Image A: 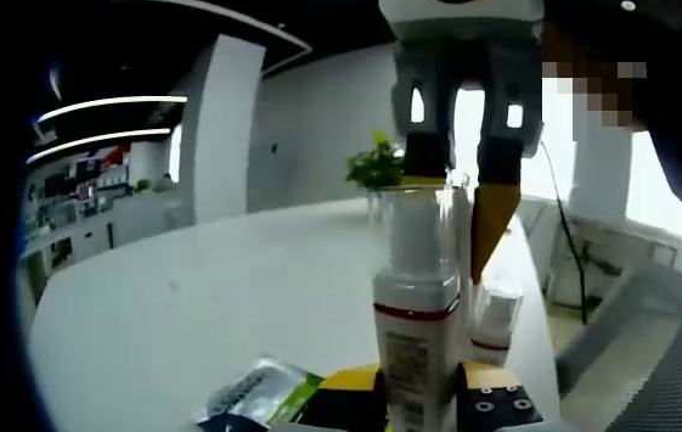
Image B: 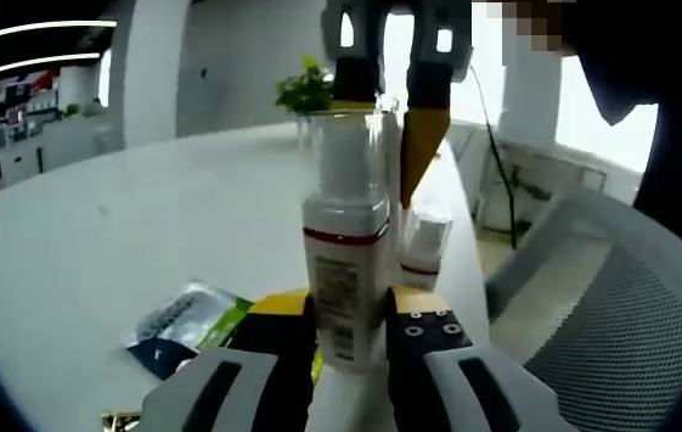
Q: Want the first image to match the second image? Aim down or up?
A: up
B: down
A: B
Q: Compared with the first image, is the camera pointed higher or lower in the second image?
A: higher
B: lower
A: B
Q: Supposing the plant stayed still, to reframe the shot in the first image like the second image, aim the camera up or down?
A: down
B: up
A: A
